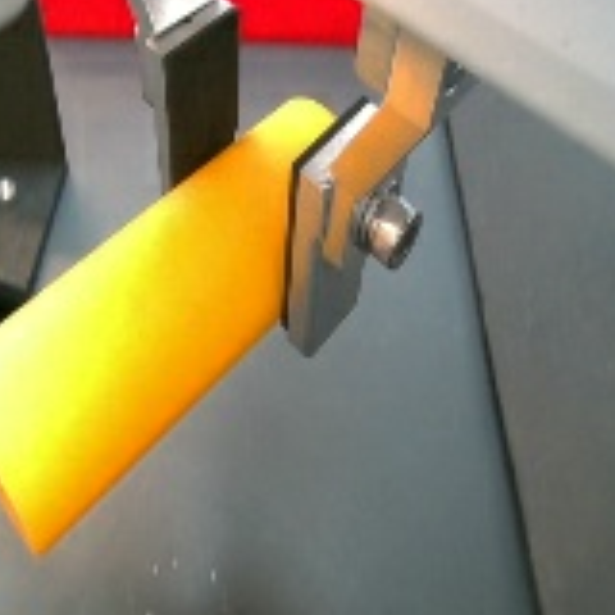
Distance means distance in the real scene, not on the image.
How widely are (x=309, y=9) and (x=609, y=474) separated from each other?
275 mm

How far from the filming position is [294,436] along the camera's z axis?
0.787ft

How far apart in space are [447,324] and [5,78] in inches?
8.85

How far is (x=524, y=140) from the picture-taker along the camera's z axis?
304 mm

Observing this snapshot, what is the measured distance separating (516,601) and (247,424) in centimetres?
10.8

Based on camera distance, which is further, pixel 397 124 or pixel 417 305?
pixel 417 305

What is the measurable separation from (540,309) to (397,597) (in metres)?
0.107

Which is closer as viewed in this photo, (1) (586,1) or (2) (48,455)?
(1) (586,1)

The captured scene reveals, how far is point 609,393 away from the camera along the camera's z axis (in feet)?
0.720

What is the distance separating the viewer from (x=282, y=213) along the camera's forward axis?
0.489ft

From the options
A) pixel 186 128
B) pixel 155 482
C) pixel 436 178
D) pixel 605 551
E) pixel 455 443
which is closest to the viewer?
pixel 186 128

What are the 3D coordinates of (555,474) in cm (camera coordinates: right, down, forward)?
(8.7, 4.5, 22.1)

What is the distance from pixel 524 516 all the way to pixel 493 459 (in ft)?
0.084

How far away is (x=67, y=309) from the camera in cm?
12.1

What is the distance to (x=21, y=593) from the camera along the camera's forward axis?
0.191 meters

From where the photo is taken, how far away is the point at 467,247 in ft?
1.019

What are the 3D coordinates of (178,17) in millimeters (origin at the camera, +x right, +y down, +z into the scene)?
(-31, -51, 142)

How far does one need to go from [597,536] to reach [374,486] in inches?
2.91

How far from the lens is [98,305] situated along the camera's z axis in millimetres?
123

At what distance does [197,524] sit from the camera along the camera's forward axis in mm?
214

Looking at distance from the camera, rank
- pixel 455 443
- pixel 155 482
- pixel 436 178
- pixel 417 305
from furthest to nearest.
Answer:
1. pixel 436 178
2. pixel 417 305
3. pixel 455 443
4. pixel 155 482

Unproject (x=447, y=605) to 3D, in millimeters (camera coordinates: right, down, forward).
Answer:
(48, 78, 210)

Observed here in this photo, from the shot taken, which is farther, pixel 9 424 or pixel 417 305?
pixel 417 305
